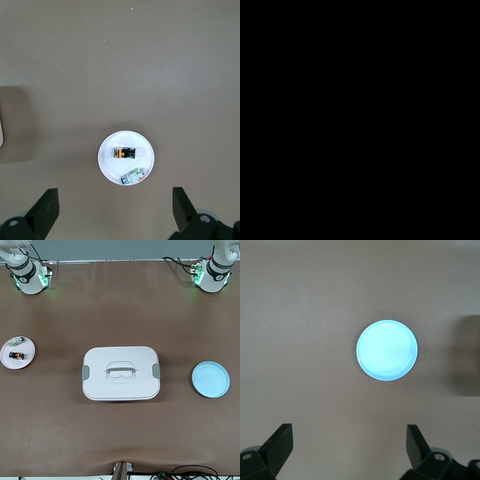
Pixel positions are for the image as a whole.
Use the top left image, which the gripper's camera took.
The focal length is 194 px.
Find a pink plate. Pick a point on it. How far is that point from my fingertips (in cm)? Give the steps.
Where the fingertips would meet: at (115, 191), depth: about 16.4 cm
Pink plate: at (107, 165), depth: about 64.8 cm
Forward = object depth - fingertip depth = 64.8 - 16.4 = 48.4 cm
Right of the fingertips: about -5.7 cm
Down from the fingertips: about 9.1 cm
Distance = sqrt(forward^2 + right^2 + down^2) = sqrt(48.4^2 + (-5.7)^2 + 9.1^2) = 49.6 cm
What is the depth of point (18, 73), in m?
0.625
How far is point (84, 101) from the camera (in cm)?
63.2
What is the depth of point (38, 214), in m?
0.116
